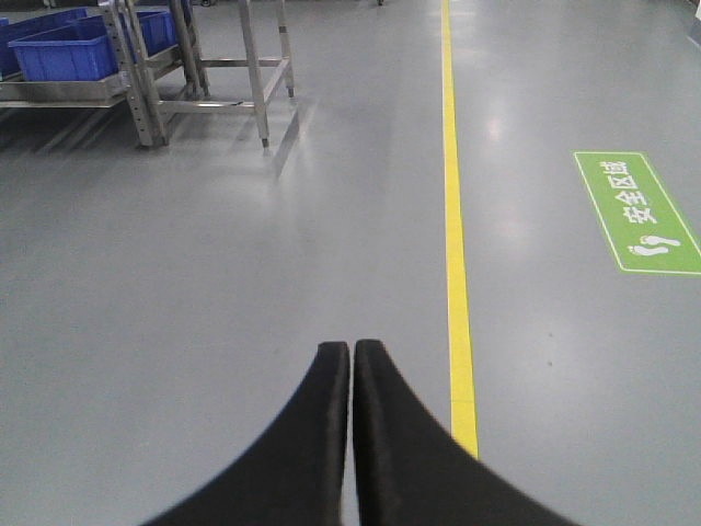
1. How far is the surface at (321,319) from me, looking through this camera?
Roughly 1.51 m.
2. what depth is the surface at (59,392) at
The depth is 1.33 m.
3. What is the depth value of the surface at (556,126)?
It's 2.49 m away.
